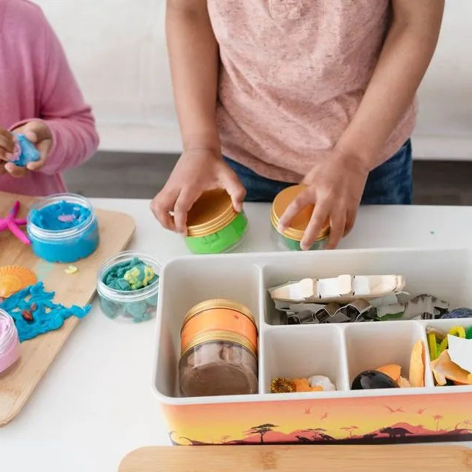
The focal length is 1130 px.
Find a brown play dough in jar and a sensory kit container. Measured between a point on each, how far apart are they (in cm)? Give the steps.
Brown play dough in jar: at (219, 367), depth ≈ 98.4 cm
Sensory kit container: at (330, 350), depth ≈ 103.7 cm
Difference in the image plane ≈ 9.7 cm
Depth difference = 103.7 − 98.4 = 5.3 cm
Distance = √(difference in the image plane² + depth difference²) = √(9.7² + 5.3²) = 11.1 cm
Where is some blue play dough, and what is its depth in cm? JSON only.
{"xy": [42, 312], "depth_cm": 112.3}
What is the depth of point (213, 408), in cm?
95.9
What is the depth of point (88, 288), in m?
1.154
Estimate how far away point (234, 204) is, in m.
1.173
